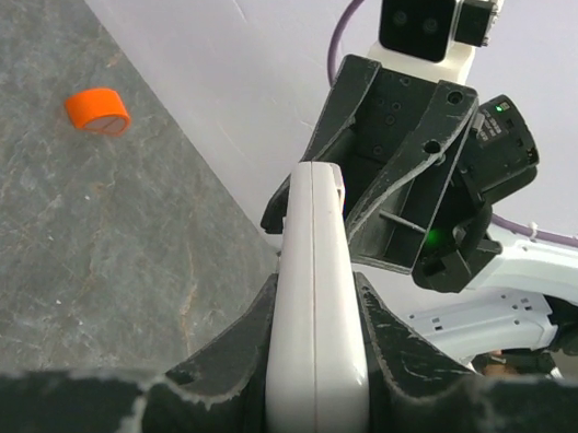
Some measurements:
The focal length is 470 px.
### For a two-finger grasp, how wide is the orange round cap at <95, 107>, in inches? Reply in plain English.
Edge to edge, the orange round cap at <95, 107> spans 2 inches.

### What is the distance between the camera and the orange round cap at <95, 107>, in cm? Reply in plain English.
The orange round cap at <95, 107> has a depth from the camera of 49 centimeters.

